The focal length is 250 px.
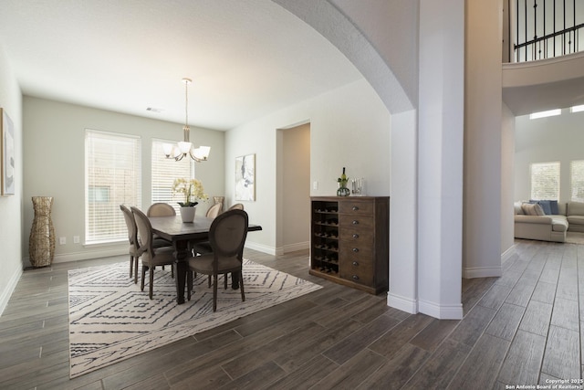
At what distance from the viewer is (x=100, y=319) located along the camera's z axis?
232 centimetres

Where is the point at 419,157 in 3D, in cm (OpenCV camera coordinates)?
(123, -36, 242)

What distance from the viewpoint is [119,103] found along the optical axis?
435cm

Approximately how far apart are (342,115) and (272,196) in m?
2.02

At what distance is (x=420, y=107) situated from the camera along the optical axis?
2.41m

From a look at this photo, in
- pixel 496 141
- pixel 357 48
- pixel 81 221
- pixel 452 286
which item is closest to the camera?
pixel 357 48

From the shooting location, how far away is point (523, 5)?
17.7ft

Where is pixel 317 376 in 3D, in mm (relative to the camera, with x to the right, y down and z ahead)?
(157, 1135, 1571)

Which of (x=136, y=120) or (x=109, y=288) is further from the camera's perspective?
(x=136, y=120)

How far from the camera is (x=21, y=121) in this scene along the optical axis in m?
3.90

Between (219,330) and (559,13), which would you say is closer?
(219,330)

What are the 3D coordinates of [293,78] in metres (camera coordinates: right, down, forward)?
(0.02, -1.60, 3.44)

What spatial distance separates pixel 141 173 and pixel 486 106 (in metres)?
6.07

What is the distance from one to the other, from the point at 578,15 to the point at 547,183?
491 cm

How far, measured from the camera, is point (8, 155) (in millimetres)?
2719

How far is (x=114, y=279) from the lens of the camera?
3.41 meters

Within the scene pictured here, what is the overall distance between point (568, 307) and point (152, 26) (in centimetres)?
483

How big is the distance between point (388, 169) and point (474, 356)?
2041mm

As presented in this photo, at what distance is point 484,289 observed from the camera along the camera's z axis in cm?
303

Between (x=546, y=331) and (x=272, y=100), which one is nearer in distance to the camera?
(x=546, y=331)

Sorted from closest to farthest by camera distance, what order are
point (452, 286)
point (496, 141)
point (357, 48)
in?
point (357, 48) < point (452, 286) < point (496, 141)

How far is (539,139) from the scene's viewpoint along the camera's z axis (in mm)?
8320

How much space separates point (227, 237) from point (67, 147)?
3.92m
